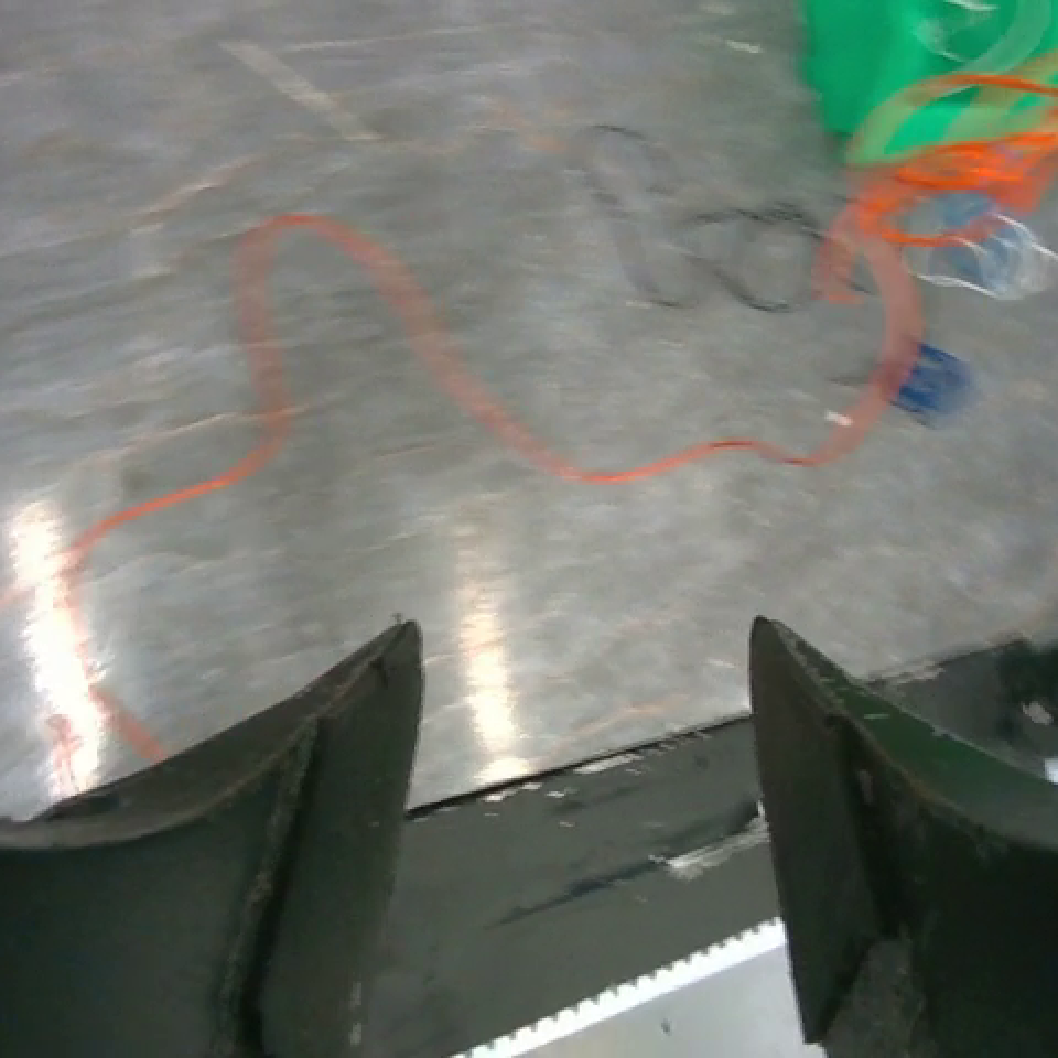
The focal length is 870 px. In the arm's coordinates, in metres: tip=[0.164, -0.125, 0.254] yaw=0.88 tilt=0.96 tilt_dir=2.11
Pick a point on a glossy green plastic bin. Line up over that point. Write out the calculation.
Glossy green plastic bin: at (869, 45)
Going straight down, the gripper lands at: (343, 583)
Gap right in the picture ≈ 0.244 m
Gap up in the picture ≈ 0.261 m
Picture right, in the arm's axes = (cos(yaw), sin(yaw)) = (cos(0.88), sin(0.88)) = (0.637, 0.771)
Picture up, in the arm's axes = (-sin(yaw), cos(yaw)) = (-0.771, 0.637)
Move = gap right × picture right + gap up × picture up = 0.244 × (0.637, 0.771) + 0.261 × (-0.771, 0.637) = (-0.046, 0.354) m
Target = tip + move = (0.164, -0.125) + (-0.046, 0.354) = (0.118, 0.229) m
Distance to move = √((-0.046)² + 0.354²) = 0.357 m
Lined up already (within 0.02 m)? 0.357 ≥ 0.02, so no
